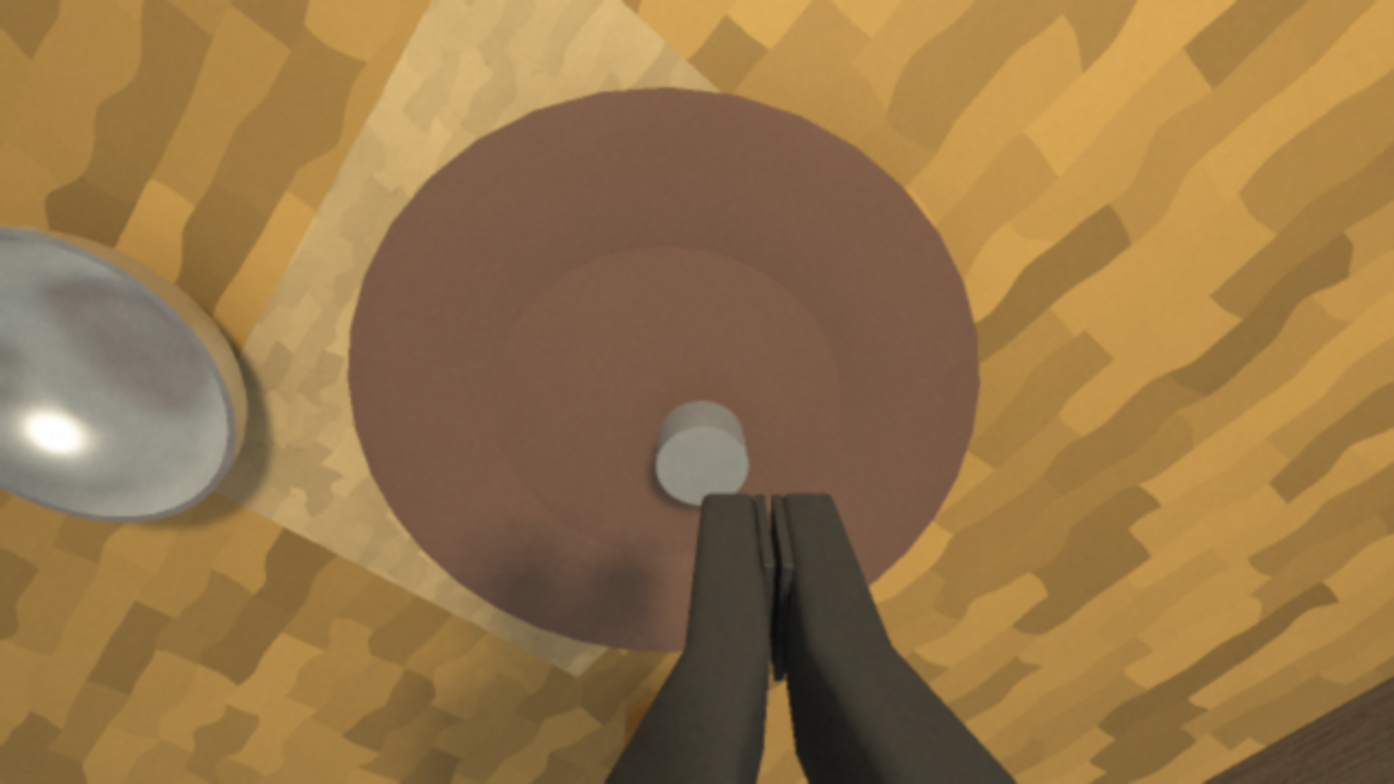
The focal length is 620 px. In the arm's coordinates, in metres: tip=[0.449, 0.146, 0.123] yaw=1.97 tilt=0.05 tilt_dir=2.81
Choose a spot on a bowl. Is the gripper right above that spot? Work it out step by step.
Bowl: pixel (109, 384)
Spot straight below the gripper: (714, 278)
Offset right in the picture: about -0.257 m
Offset up in the picture: about -0.043 m
Picture right, in the arm's axes = (cos(yaw), sin(yaw)) = (cos(1.97), sin(1.97)) = (-0.389, 0.921)
Picture up, in the arm's axes = (-sin(yaw), cos(yaw)) = (-0.921, -0.389)
Move = offset right * picture right + offset up * picture up = -0.257 * (-0.389, 0.921) + (-0.043) * (-0.921, -0.389) = (0.140, -0.220) m
New position = tip + move = (0.449, 0.146) + (0.140, -0.220) = (0.589, -0.074) m
Distance to move = sqrt(0.140^2 + (-0.220)^2) = 0.261 m
Lined up (within 0.02 m)? 0.261 >= 0.02, so no
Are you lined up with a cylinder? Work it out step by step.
Cylinder: pixel (700, 451)
Spot straight below the gripper: (714, 278)
Offset right in the picture: about -0.007 m
Offset up in the picture: about -0.068 m
Picture right, in the arm's axes = (cos(yaw), sin(yaw)) = (cos(1.97), sin(1.97)) = (-0.389, 0.921)
Picture up, in the arm's axes = (-sin(yaw), cos(yaw)) = (-0.921, -0.389)
Move = offset right * picture right + offset up * picture up = -0.007 * (-0.389, 0.921) + (-0.068) * (-0.921, -0.389) = (0.065, 0.020) m
New position = tip + move = (0.449, 0.146) + (0.065, 0.020) = (0.514, 0.166) m
Distance to move = sqrt(0.065^2 + 0.020^2) = 0.068 m
Lined up (within 0.02 m)? 0.068 >= 0.02, so no
